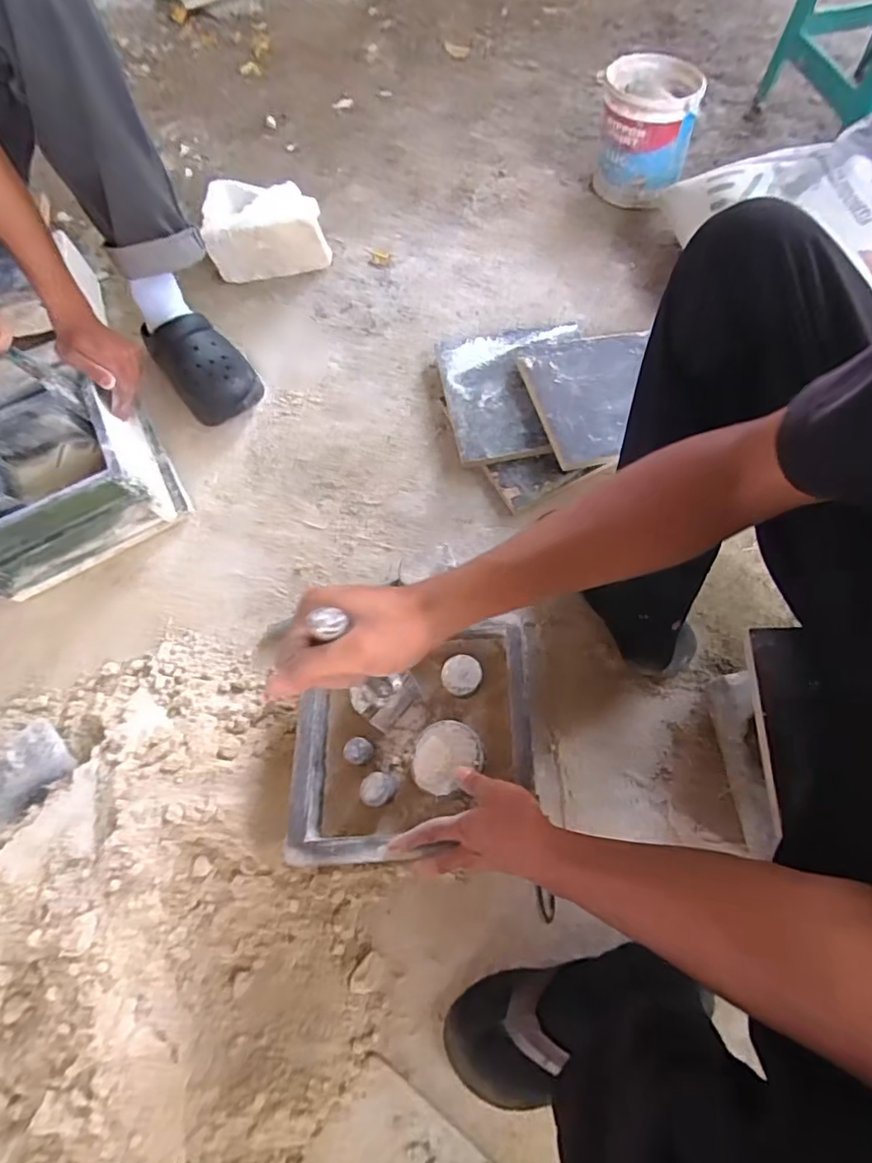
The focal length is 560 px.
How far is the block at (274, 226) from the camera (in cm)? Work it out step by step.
Edges: (200, 233), (324, 233)
Actual size: about 23.0 cm
Apparent size = 324 - 200 = 124 px
Distance = focal length * actual size / apparent size = 560 * 23.0 / 124 = 103.9 cm
